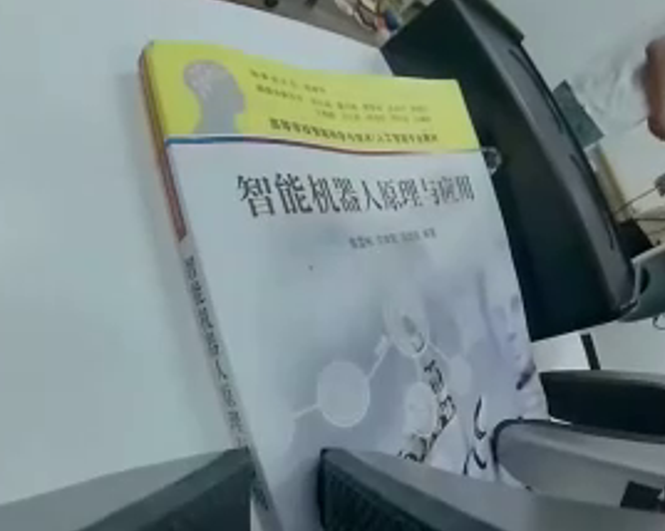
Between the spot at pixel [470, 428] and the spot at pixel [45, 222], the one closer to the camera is the spot at pixel [45, 222].
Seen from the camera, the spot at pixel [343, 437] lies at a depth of 121 mm.
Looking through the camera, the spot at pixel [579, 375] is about 207 mm away.
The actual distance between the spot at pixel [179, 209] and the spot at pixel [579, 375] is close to 236 mm.
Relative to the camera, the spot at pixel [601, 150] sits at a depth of 1784 mm.
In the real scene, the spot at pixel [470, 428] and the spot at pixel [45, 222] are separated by 188 mm, point to point.
